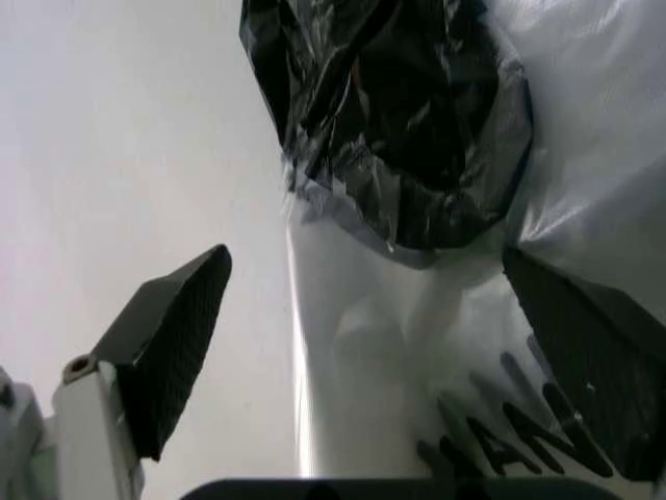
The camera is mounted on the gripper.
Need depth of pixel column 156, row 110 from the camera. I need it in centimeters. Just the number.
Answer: 22.8
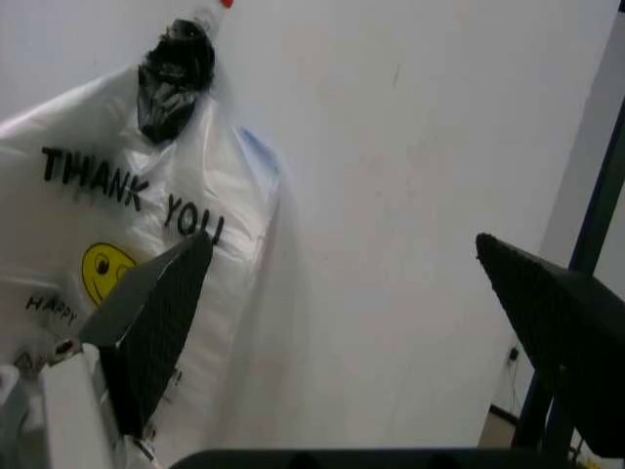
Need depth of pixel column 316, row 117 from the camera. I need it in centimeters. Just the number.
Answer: 42.8
